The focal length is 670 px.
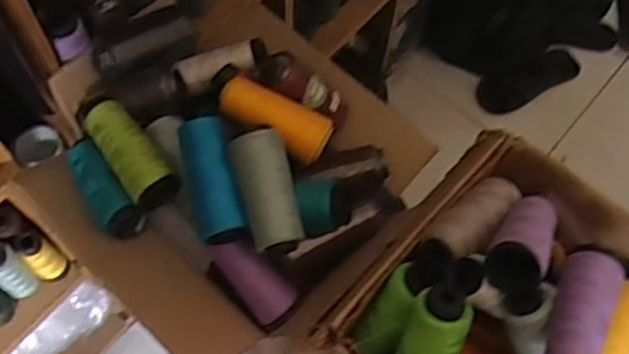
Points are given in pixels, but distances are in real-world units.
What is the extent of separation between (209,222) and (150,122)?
138 millimetres

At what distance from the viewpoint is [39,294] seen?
3.116 ft

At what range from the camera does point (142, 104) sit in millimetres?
666

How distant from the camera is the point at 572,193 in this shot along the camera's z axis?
25.13 inches

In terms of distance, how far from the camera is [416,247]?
1.931 ft

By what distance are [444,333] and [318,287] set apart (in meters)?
0.168

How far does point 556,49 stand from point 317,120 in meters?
1.081

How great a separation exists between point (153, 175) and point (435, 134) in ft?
3.171

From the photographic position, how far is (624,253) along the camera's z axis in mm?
627

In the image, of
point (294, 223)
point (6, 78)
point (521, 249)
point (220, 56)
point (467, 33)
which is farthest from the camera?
point (467, 33)

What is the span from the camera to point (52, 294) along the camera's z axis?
3.157 ft

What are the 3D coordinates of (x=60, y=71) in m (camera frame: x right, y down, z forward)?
(-0.258, -0.108, 0.685)

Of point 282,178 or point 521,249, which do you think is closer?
point 521,249

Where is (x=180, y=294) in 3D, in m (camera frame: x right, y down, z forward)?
(-0.129, 0.114, 0.652)

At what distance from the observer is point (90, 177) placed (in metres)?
0.667

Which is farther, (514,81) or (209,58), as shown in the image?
(514,81)

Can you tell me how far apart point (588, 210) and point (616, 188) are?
3.623 feet

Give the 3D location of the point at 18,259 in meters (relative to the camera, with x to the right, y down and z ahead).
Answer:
(-0.393, 0.110, 0.896)

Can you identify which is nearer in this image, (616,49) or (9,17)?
(9,17)

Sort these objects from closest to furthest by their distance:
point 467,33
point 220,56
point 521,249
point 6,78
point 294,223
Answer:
point 521,249
point 294,223
point 220,56
point 6,78
point 467,33

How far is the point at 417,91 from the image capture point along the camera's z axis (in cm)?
149.4

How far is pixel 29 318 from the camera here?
3.143 feet

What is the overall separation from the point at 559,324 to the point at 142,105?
429 millimetres
